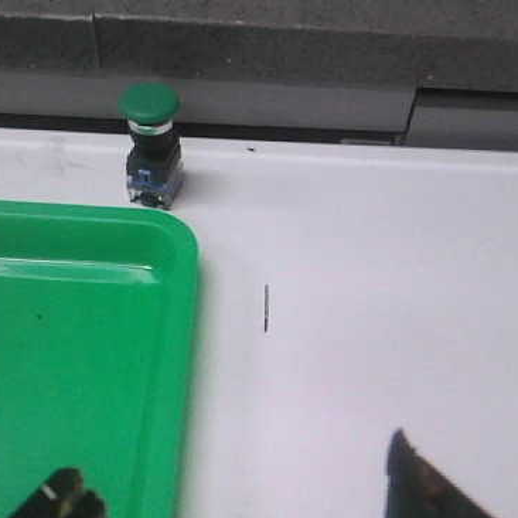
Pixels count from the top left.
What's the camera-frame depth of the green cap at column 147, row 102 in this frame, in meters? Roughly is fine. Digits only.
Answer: 0.44
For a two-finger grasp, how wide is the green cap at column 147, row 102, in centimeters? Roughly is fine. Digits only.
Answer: 4
